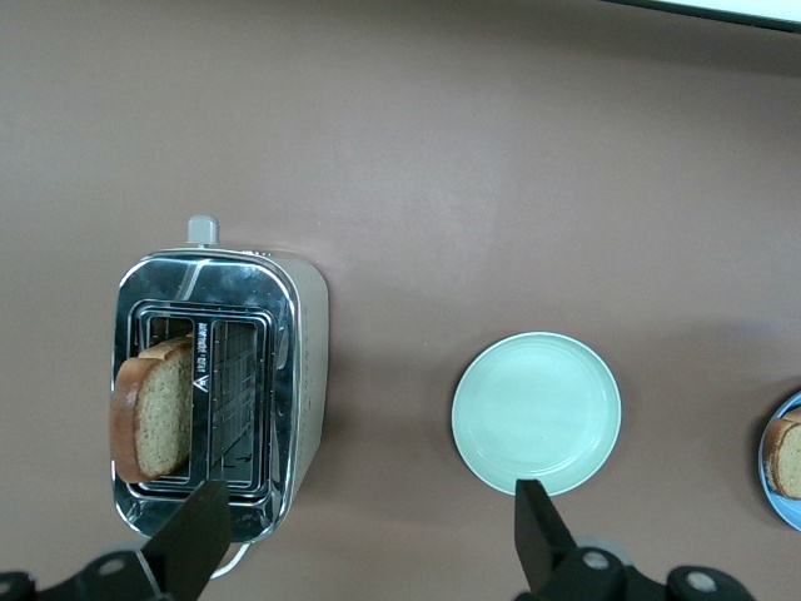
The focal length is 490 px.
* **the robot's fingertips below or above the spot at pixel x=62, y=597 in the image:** above
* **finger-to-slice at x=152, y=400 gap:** 274 millimetres
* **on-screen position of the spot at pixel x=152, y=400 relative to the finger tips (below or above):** above
